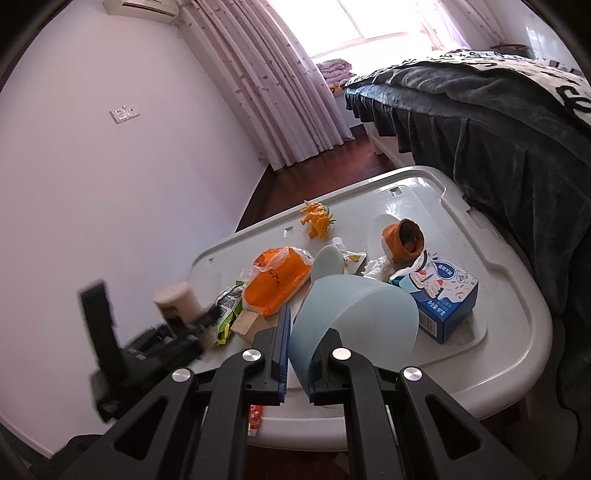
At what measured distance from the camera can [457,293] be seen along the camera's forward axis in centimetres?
15.7

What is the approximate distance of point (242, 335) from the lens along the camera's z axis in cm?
27.7

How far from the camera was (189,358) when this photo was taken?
0.169 meters

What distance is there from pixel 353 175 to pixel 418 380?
4.812ft

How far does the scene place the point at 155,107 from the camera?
0.844 metres

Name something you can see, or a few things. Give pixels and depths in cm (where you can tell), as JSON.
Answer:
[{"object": "tipped orange cup", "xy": [403, 240], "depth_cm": 25.7}, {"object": "orange bag", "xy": [276, 280], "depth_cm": 32.3}, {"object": "blue carton", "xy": [443, 299], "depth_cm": 16.1}, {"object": "light-blue plastic bin", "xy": [361, 306]}, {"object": "dark bed", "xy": [516, 129]}, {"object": "green wrapper", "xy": [229, 306], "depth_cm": 34.1}]

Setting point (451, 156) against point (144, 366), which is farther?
point (451, 156)

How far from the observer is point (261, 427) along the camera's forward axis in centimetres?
19.4

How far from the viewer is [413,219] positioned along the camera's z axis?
31.9cm

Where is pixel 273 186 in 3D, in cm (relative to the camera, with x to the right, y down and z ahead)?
(-20.6, -61.0, 190.4)

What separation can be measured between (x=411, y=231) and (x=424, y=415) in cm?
25.1

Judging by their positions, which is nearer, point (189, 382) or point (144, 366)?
point (189, 382)

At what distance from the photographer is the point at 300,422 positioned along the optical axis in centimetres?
18.3

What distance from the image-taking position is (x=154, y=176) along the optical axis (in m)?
0.817

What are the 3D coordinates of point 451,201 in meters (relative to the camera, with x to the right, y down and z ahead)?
(0.240, -0.085, 0.289)

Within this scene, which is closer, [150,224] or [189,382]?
[189,382]

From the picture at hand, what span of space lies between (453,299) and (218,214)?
4.061 ft

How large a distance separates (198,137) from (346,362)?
4.953 feet
